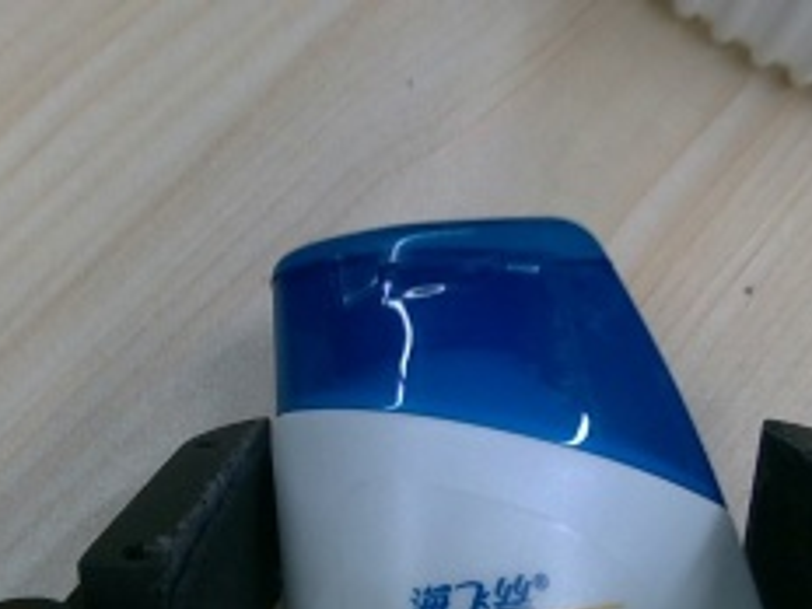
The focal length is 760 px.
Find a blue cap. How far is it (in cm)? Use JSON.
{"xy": [467, 323], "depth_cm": 8.4}
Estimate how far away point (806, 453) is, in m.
0.084
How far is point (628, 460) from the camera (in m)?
0.082
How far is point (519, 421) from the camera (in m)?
0.081
